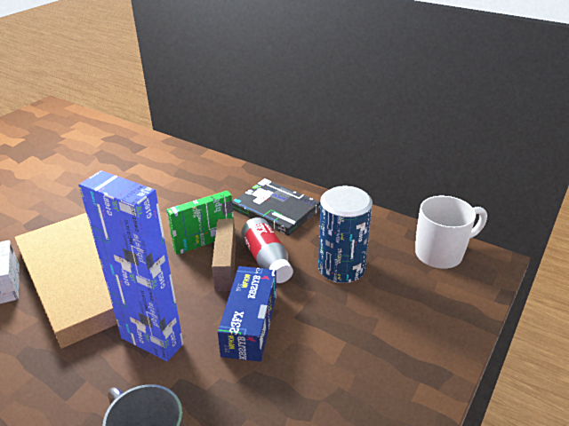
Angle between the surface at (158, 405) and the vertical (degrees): 2
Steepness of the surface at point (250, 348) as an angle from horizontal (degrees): 90
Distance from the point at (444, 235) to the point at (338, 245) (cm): 14.9
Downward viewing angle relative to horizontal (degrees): 37
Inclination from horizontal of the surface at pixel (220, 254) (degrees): 0
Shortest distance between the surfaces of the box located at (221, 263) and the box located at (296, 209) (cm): 5.9
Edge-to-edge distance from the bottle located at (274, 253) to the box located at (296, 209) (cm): 2.0
